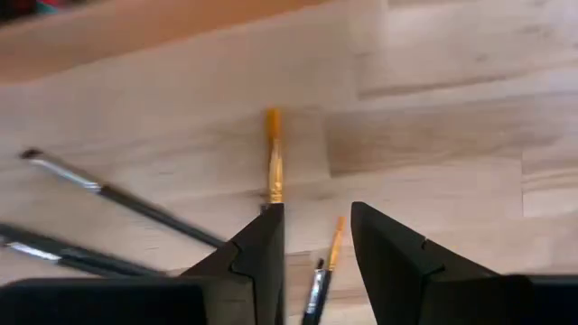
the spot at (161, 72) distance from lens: 6.6 inches
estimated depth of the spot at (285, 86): 6.7 inches
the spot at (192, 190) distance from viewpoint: 7.1 inches
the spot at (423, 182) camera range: 7.1 inches
